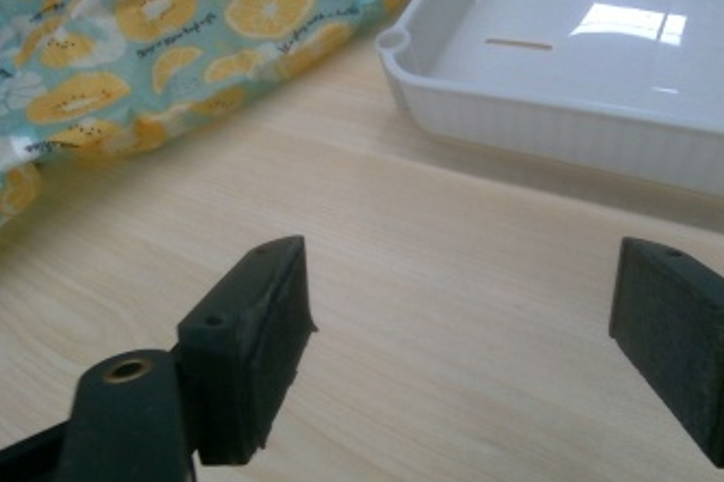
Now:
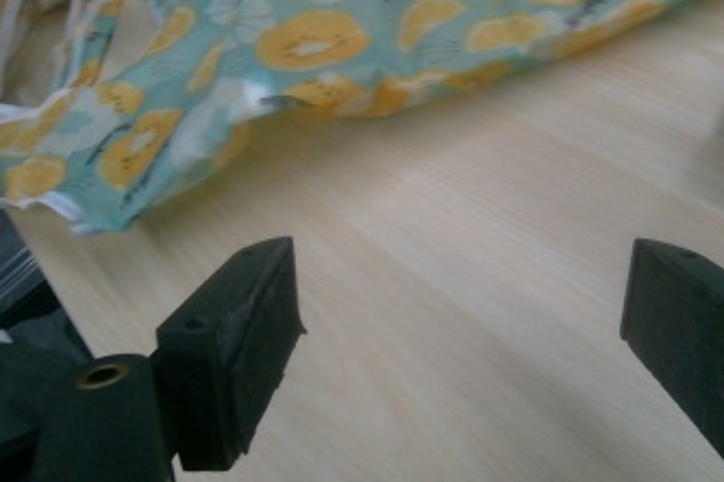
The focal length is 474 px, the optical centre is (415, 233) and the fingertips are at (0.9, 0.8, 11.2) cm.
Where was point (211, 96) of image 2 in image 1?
out of view
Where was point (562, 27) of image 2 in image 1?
[277, 53]
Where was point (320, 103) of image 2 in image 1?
[84, 143]
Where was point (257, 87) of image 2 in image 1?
[23, 139]
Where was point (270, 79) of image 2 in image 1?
[35, 131]
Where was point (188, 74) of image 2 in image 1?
out of view
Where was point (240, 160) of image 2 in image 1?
[35, 207]
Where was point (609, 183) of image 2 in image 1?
[327, 158]
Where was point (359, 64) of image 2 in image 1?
[117, 108]
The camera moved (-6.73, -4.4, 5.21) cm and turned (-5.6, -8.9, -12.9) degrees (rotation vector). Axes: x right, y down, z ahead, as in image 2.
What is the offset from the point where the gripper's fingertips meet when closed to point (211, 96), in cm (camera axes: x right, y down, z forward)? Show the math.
Match in image 1: out of view, so can't triangulate
Depth: about 20.4 cm
Right of the camera = (x - centre x) * depth / focal length = (211 - 415) * 20.4 / 474 = -8.8 cm
Down from the camera = (y - centre y) * depth / focal length = (96 - 233) * 20.4 / 474 = -5.9 cm
From the fingertips = (right, down, depth) - fingertips = (-8.8, -5.9, 20.4) - (0.9, 0.8, 11.2) = (-9.7, -6.7, 9.2) cm
Would the fingertips close on that exact spot? no
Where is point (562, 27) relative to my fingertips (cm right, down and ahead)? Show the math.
Match in image 1: (277, 53)
Lens distortion: small
Corrected for the turn = (277, 53) rotated by (5.6, 8.9, 12.9) degrees = (398, -15)
Shift in x = 398 - 562 = -164 px
Pixels from centre = 398 - 415 = -17 px
Depth = (focal length * move right - pixels from centre * move ahead) / shift = (474 * (-6.73) - (-17) * 5.21) / (-164) = (-3190.02 - (-88.57)) / (-164) = -3101.45 / (-164) = 18.9 cm
Right of the camera = (x - centre x) * depth / focal length = (562 - 415) * 18.9 / 474 = 5.9 cm
Down from the camera = (y - centre y) * depth / focal length = (27 - 233) * 18.9 / 474 = -8.2 cm
From the fingertips = (right, down, depth) - fingertips = (5.9, -8.2, 18.9) - (0.9, 0.8, 11.2) = (5.0, -9.0, 7.7) cm
Would the fingertips close on that exact spot? no
